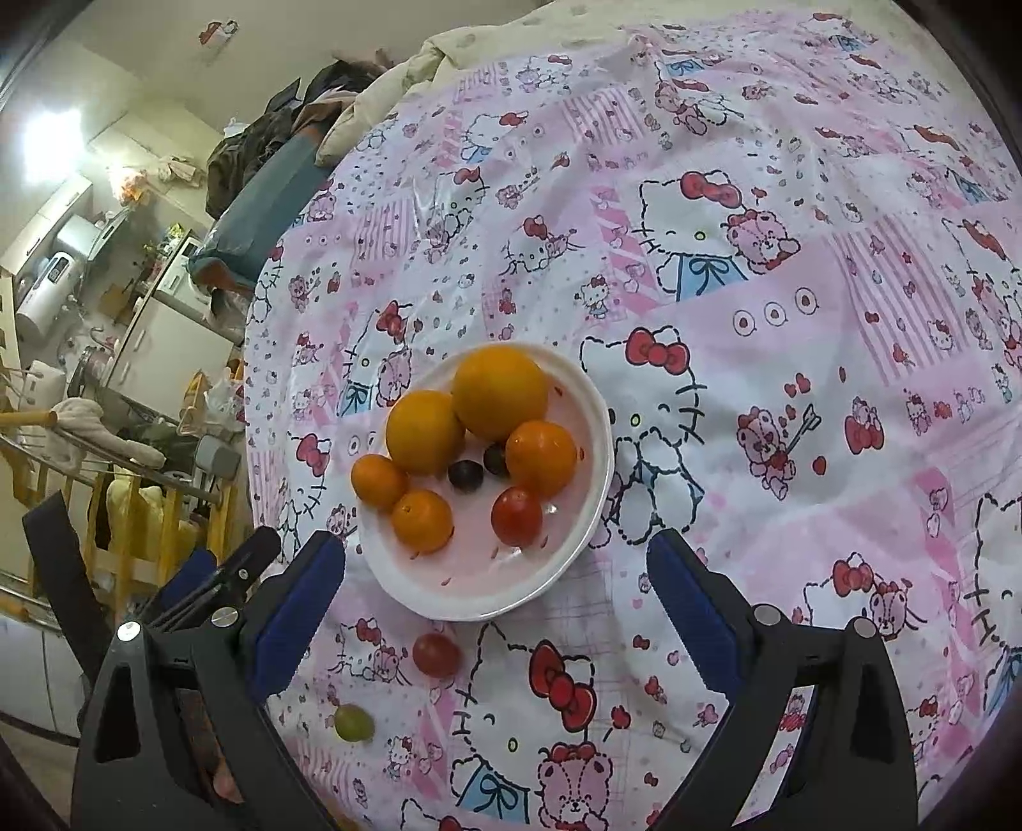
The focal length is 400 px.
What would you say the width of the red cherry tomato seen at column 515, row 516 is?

Approx. 31 millimetres.

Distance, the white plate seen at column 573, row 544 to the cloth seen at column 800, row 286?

Approx. 206 millimetres.

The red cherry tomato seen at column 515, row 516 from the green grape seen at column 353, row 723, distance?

Approx. 212 millimetres.

